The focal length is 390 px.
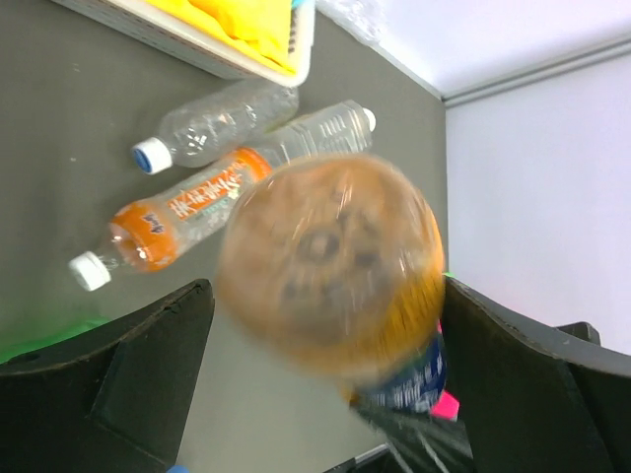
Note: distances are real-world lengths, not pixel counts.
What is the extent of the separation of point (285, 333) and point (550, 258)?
0.806 meters

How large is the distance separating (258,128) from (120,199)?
6.47 inches

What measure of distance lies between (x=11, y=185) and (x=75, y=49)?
13.9 centimetres

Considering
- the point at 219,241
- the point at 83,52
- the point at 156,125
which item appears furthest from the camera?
the point at 219,241

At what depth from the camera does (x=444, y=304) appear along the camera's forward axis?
0.445 feet

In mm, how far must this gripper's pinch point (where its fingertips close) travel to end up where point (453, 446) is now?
116

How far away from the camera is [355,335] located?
11.7 centimetres

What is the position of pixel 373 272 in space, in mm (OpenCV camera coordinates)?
(16, 11, 120)

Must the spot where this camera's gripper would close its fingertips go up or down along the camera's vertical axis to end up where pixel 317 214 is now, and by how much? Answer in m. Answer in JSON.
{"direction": "up", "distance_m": 0.027}

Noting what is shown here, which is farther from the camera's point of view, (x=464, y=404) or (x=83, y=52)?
(x=83, y=52)

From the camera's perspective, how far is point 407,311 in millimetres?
116

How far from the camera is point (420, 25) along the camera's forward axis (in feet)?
2.300

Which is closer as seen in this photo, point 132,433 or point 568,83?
point 132,433

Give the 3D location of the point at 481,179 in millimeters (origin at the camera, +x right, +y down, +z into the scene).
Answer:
(372, -133, 887)

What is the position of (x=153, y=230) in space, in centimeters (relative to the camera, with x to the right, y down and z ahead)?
(-14.4, -0.6, 33.0)

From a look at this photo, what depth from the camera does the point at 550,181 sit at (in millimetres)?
786

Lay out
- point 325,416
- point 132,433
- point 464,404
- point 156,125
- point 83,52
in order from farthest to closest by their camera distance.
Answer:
1. point 325,416
2. point 156,125
3. point 83,52
4. point 464,404
5. point 132,433

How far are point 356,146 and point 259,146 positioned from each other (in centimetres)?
16.1

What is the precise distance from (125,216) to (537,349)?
33.1 centimetres

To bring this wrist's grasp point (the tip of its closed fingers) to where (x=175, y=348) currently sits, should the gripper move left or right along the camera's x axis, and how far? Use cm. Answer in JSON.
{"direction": "left", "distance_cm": 4.4}

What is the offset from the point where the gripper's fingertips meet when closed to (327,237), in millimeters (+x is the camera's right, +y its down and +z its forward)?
(1, -19, -23)

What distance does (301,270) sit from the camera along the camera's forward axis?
0.124m

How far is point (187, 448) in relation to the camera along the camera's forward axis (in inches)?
15.96

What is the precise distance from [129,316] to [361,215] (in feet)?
0.247

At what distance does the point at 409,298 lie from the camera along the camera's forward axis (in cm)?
11.8

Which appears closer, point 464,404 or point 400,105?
point 464,404

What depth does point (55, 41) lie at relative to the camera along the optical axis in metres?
0.340
